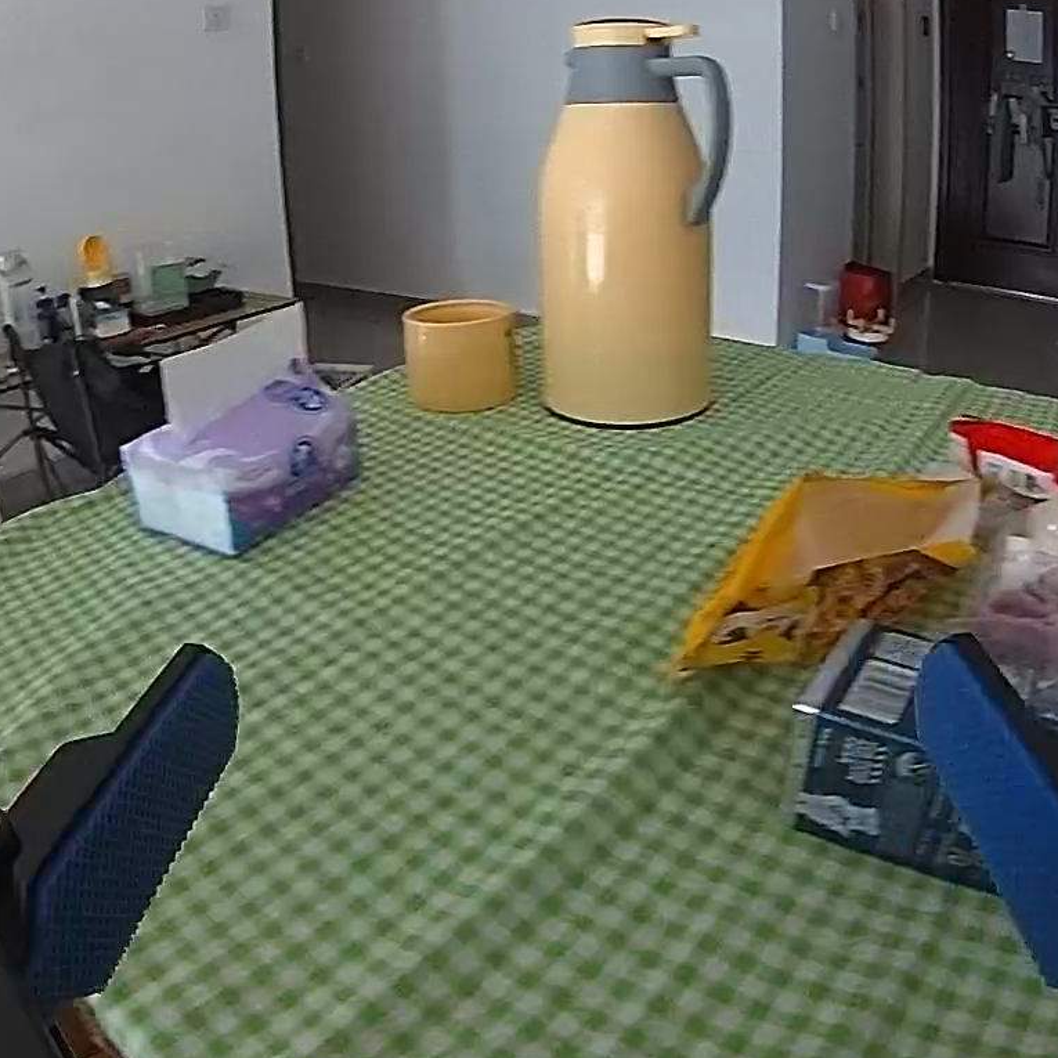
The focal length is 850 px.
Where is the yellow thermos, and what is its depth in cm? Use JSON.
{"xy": [625, 227], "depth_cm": 61.1}
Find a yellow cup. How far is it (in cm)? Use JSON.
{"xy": [459, 351], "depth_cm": 69.0}
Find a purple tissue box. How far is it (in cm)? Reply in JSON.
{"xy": [245, 462], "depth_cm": 47.7}
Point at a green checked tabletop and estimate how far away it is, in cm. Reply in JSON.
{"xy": [446, 728], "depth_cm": 34.1}
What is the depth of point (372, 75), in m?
3.790
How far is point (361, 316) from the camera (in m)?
3.942
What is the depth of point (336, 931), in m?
0.238
